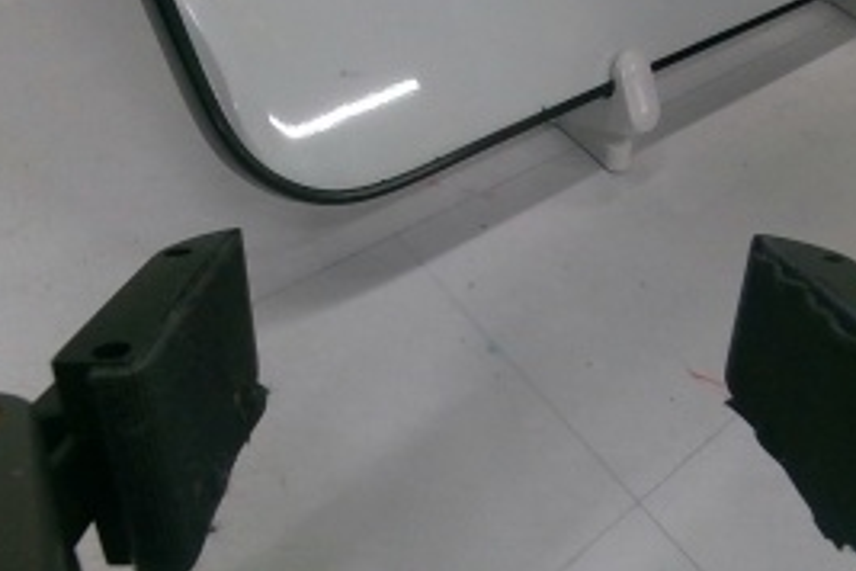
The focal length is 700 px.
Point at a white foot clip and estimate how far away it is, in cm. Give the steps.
Pixel: (620, 117)
Endpoints: (588, 149), (651, 81)
Apparent span = sqrt((651 - 588)**2 + (149 - 81)**2) = 93 px
Real span ~ 2.8 cm
Depth = focal length * real span / apparent span = 700 * 2.8 / 93 = 21.1 cm
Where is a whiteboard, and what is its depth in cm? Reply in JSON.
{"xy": [373, 62], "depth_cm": 15.3}
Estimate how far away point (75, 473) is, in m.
0.073
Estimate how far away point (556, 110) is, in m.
0.185
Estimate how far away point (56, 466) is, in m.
0.071
